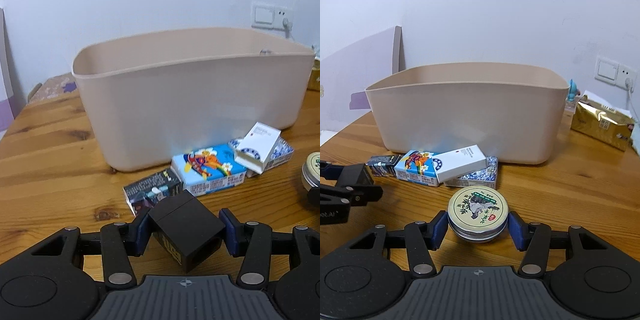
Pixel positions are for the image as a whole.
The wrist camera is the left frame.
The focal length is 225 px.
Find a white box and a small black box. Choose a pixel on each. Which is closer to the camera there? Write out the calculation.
White box: at (259, 149), depth ≈ 21.2 cm
Small black box: at (187, 229), depth ≈ 12.3 cm
Compare the depths: 12.3 < 21.2
Closer: small black box
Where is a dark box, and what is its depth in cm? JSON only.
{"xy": [151, 192], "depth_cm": 19.2}
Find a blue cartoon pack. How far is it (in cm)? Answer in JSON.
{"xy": [207, 170], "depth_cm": 21.1}
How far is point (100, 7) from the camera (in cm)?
49.4
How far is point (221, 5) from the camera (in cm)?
57.1
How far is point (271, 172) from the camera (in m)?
0.239
